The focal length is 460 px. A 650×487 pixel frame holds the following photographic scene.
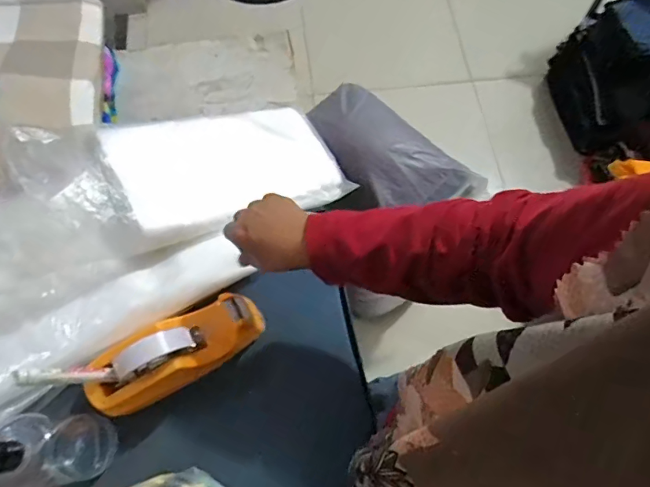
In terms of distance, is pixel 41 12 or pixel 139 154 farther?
pixel 41 12

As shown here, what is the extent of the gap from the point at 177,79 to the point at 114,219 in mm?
377

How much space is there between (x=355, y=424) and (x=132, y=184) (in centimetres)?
40.3

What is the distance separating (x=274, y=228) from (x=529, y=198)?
9.26 inches

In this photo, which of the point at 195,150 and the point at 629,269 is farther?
the point at 195,150

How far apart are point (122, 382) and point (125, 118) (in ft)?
1.480

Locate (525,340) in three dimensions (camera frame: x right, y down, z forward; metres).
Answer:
(0.110, 0.053, 0.250)

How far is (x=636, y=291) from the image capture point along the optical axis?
0.212 metres

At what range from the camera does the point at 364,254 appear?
424 millimetres

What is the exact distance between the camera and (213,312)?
570 millimetres

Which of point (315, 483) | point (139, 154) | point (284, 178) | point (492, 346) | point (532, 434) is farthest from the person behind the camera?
point (284, 178)

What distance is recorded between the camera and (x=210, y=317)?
0.568 meters

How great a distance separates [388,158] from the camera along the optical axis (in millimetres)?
897

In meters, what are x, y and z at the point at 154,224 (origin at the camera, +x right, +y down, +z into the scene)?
(-0.210, -0.024, 0.579)

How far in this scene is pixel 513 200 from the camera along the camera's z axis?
0.397m

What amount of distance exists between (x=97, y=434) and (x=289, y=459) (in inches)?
8.84

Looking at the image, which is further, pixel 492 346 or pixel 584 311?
pixel 492 346

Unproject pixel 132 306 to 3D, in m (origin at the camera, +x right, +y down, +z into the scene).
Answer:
(-0.236, 0.077, 0.579)

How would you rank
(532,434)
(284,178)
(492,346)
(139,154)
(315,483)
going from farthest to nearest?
1. (284,178)
2. (139,154)
3. (315,483)
4. (492,346)
5. (532,434)

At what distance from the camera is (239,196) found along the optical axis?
63.9 cm

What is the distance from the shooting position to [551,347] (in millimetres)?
228

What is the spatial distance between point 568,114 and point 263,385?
1.452m

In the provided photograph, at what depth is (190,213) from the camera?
602 mm
